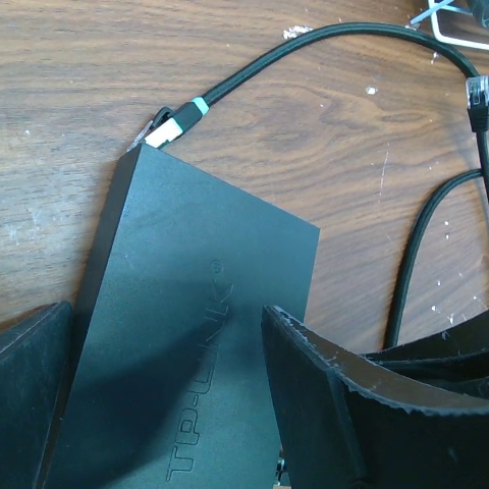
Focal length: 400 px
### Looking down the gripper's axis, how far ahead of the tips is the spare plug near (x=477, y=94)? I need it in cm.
Along where the gripper points, the separation between its tips and the spare plug near (x=477, y=94) is 19.7 cm.

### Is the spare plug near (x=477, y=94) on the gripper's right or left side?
With respect to the fingers, the spare plug near (x=477, y=94) is located on the right.

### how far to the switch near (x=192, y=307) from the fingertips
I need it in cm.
The straight-line distance between the gripper tips and the switch near (x=192, y=307) is 1.0 cm.

